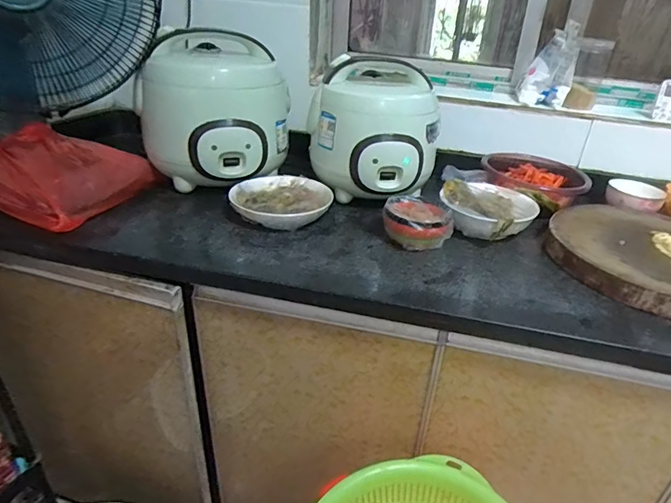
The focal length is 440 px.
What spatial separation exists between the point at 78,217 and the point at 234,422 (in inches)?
18.31

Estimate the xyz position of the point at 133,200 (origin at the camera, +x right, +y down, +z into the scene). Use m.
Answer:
(-0.385, -0.098, 0.883)

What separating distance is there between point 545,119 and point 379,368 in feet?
2.230

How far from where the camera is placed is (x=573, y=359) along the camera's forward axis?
1.988ft

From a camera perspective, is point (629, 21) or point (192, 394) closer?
point (192, 394)

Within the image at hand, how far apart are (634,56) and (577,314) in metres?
0.855

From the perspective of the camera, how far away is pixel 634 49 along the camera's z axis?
104.9cm

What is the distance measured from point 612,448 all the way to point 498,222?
15.55 inches

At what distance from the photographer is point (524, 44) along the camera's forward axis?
987 millimetres

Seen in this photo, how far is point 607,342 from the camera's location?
544 millimetres

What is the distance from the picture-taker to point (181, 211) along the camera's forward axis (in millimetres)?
854

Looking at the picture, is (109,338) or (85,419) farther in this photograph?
(85,419)

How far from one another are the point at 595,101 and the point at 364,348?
2.580ft

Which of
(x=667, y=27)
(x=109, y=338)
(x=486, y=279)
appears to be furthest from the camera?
(x=667, y=27)

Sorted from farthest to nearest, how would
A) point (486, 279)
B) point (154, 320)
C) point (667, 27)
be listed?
1. point (667, 27)
2. point (154, 320)
3. point (486, 279)

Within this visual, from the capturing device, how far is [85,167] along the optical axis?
831 millimetres

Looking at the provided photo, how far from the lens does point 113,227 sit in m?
0.801

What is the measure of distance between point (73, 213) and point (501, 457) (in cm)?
83.4

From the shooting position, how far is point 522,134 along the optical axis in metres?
0.980

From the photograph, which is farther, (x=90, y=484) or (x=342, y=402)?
(x=90, y=484)

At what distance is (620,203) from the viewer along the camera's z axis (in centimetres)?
85.4

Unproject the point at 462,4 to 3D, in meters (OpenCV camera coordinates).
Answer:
(0.328, -0.634, 1.106)

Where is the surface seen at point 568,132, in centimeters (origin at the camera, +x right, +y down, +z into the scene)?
(52.7, -26.8, 95.0)
